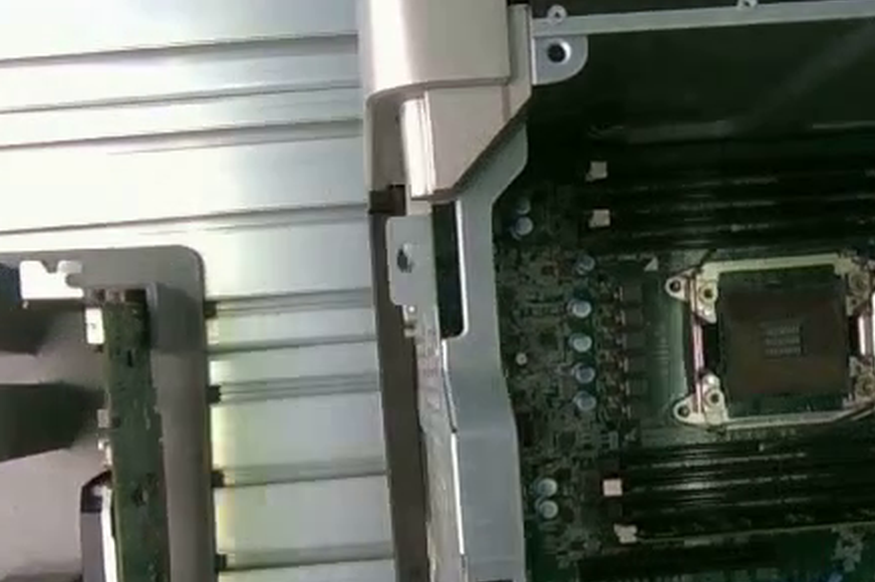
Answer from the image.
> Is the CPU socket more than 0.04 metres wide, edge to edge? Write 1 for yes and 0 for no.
1
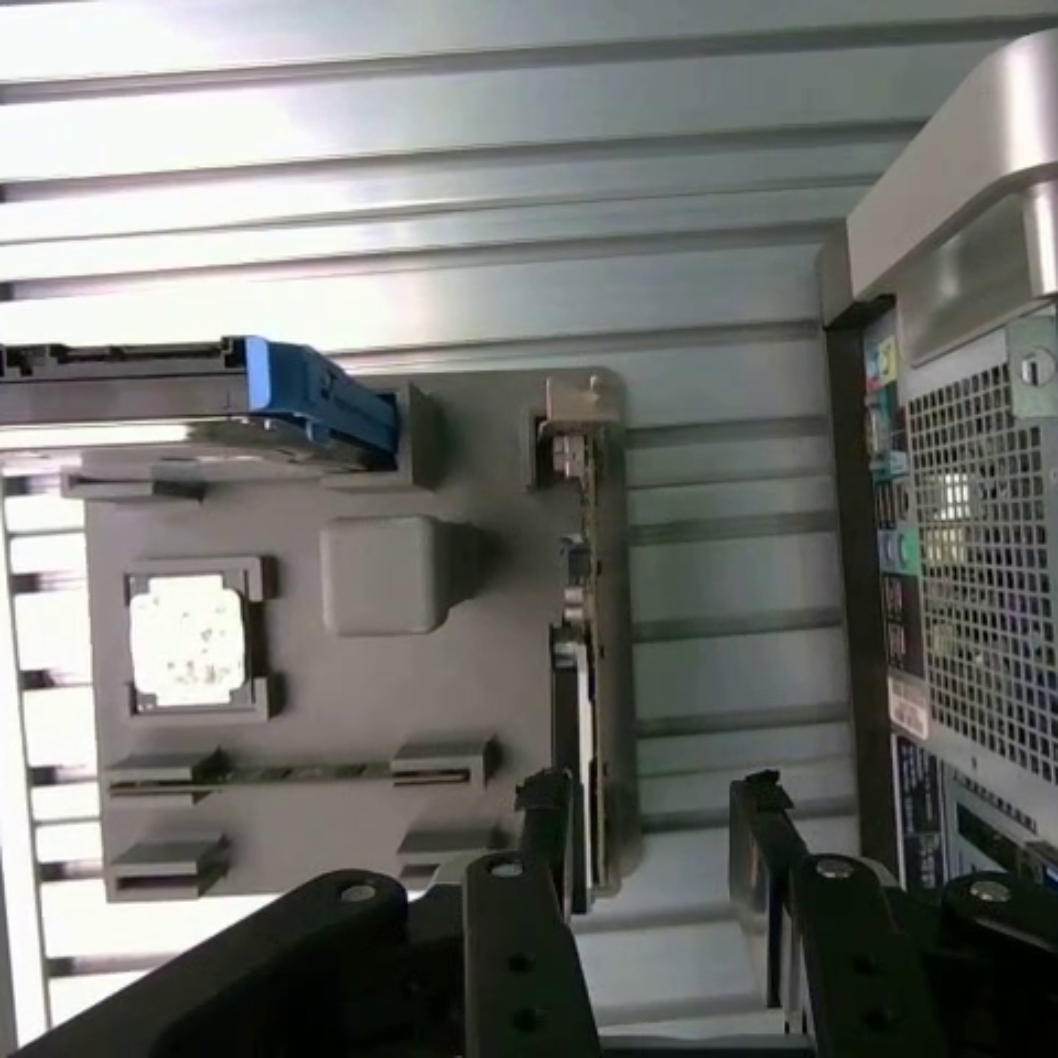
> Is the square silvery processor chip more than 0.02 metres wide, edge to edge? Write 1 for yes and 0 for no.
1
